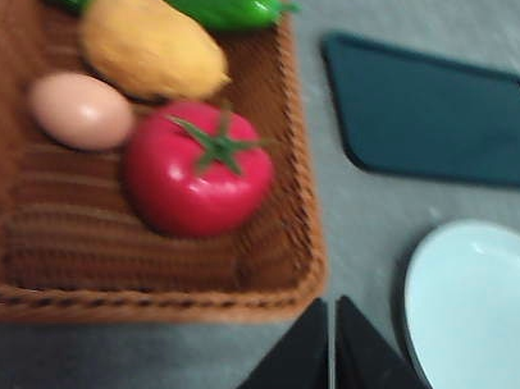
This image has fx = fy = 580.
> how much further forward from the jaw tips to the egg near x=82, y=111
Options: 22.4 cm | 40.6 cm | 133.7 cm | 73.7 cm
22.4 cm
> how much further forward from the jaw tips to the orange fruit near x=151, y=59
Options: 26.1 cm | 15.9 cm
26.1 cm
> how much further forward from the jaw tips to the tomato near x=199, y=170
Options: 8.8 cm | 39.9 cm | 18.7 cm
18.7 cm
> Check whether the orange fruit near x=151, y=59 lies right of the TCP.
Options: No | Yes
No
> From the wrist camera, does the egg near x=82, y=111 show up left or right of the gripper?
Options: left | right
left
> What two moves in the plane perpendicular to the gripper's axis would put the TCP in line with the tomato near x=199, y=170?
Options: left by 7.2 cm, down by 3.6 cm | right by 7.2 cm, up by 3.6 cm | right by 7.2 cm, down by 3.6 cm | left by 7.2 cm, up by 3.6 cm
left by 7.2 cm, down by 3.6 cm
